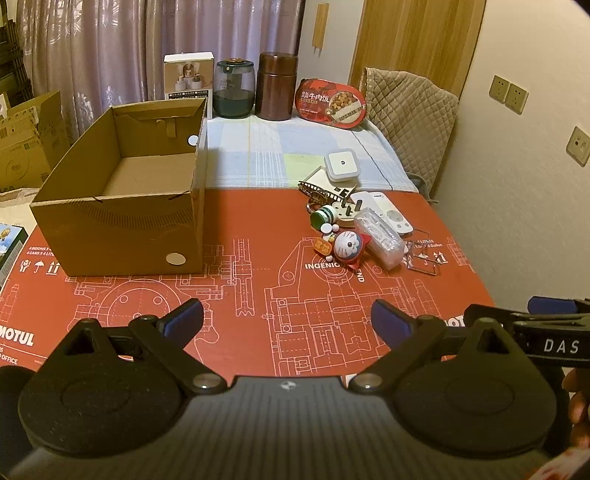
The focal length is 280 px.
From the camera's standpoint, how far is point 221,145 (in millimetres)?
601

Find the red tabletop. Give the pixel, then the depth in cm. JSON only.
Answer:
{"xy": [228, 292], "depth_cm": 33.2}

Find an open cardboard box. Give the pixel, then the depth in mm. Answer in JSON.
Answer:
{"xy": [122, 225], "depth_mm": 263}

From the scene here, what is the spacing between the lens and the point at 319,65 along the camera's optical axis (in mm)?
1033

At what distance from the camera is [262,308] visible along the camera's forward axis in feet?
1.06

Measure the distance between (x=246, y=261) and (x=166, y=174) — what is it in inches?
10.57

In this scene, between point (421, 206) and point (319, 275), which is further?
point (421, 206)

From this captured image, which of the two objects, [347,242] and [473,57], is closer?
[347,242]

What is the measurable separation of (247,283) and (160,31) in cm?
150.2

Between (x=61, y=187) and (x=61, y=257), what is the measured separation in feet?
0.33

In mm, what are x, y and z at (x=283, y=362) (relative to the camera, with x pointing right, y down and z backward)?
(-6, 137, -275)

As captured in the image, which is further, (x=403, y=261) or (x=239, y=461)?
(x=403, y=261)

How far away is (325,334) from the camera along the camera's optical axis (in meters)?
0.30

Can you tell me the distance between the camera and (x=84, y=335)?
7.3cm

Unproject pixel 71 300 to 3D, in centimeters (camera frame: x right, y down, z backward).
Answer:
(-28.8, 8.7, -27.4)

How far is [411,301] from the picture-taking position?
351 millimetres

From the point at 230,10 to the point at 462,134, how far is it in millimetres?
1320

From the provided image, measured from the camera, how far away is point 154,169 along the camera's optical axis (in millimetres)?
501

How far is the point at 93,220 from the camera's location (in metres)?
0.25
